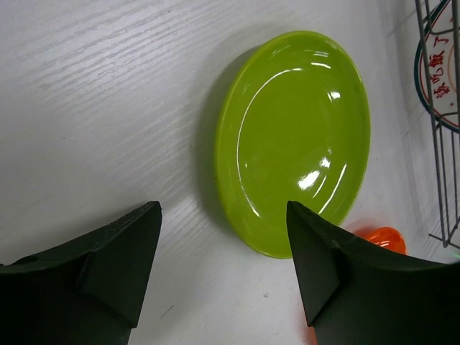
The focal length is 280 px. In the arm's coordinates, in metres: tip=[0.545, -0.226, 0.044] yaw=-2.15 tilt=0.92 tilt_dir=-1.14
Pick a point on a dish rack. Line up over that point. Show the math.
Dish rack: pixel (446, 138)
Where the gripper would land: (202, 199)
Gap right in the picture: about 0.369 m
Gap up in the picture: about 0.030 m
Picture right, in the arm's axes = (cos(yaw), sin(yaw)) = (cos(-2.15), sin(-2.15)) = (-0.547, -0.837)
Picture up, in the arm's axes = (-sin(yaw), cos(yaw)) = (0.837, -0.547)
Move = gap right * picture right + gap up * picture up = 0.369 * (-0.547, -0.837) + 0.030 * (0.837, -0.547) = (-0.177, -0.325) m
Target = tip + move = (0.545, -0.226) + (-0.177, -0.325) = (0.368, -0.551) m
Distance to move = sqrt((-0.177)^2 + (-0.325)^2) = 0.370 m
Lined up before moving (within 0.02 m)? 0.370 >= 0.02, so no
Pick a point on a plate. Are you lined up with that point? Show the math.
Plate: pixel (292, 138)
Where the gripper would land: (202, 199)
Gap right in the picture: about 0.070 m
Gap up in the picture: about 0.035 m
Picture right, in the arm's axes = (cos(yaw), sin(yaw)) = (cos(-2.15), sin(-2.15)) = (-0.547, -0.837)
Picture up, in the arm's axes = (-sin(yaw), cos(yaw)) = (0.837, -0.547)
Move = gap right * picture right + gap up * picture up = 0.070 * (-0.547, -0.837) + 0.035 * (0.837, -0.547) = (-0.009, -0.078) m
Target = tip + move = (0.545, -0.226) + (-0.009, -0.078) = (0.536, -0.304) m
Distance to move = sqrt((-0.009)^2 + (-0.078)^2) = 0.079 m
Lined up (within 0.02 m)? 0.079 >= 0.02, so no
